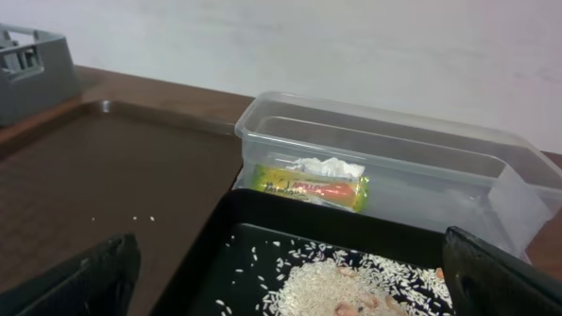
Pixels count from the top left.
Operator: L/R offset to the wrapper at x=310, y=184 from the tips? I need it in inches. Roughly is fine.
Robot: Close to 1 in right.
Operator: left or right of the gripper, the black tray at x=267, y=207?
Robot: It's left for the black tray at x=267, y=207.
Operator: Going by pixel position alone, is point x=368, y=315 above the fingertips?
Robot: No.
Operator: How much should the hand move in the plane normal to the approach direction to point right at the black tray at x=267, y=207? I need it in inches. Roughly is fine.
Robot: Move the gripper 1 in left and 5 in down.
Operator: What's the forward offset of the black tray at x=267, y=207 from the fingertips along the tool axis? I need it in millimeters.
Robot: About 188 mm, forward only.
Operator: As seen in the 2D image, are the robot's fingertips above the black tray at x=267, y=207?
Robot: No.
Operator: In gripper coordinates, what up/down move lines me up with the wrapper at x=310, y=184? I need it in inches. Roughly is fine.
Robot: The TCP, moving up or down in gripper coordinates to center on the wrapper at x=310, y=184, needs to go 5 in down.
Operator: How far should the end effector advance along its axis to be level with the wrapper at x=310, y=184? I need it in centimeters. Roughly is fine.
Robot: 23 cm more.
